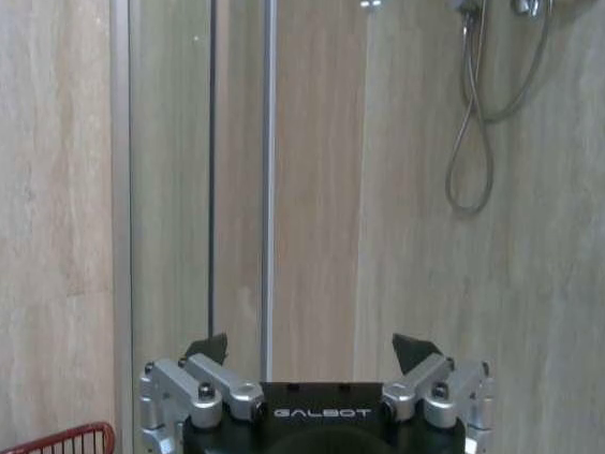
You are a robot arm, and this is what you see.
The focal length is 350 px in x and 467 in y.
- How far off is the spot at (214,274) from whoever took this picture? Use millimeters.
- ~495 millimeters.
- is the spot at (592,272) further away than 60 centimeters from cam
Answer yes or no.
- Yes.
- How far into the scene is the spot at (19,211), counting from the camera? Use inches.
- ~25.4 inches.
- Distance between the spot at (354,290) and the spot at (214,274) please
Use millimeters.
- ~925 millimeters.
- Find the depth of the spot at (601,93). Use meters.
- ~0.826 meters.
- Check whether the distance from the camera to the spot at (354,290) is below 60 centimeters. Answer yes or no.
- No.
